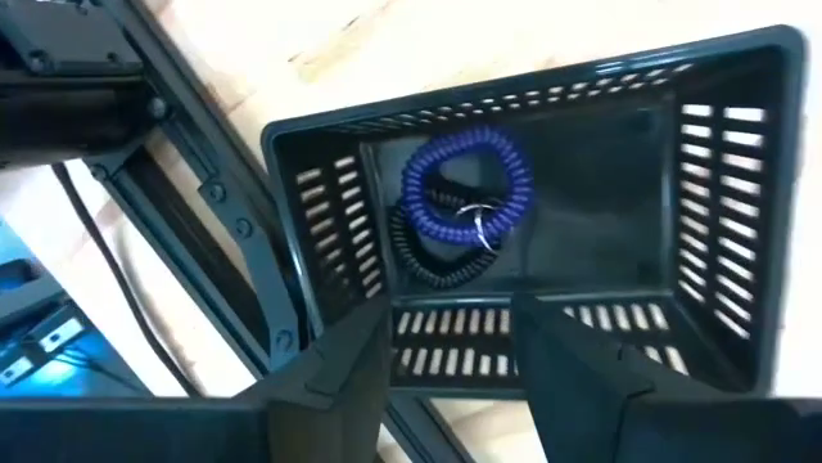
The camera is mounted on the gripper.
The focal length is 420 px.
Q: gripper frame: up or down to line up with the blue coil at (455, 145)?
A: up
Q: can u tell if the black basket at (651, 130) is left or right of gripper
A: right
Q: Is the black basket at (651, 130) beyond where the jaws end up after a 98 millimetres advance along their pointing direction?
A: no
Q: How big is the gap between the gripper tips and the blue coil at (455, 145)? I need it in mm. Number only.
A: 83
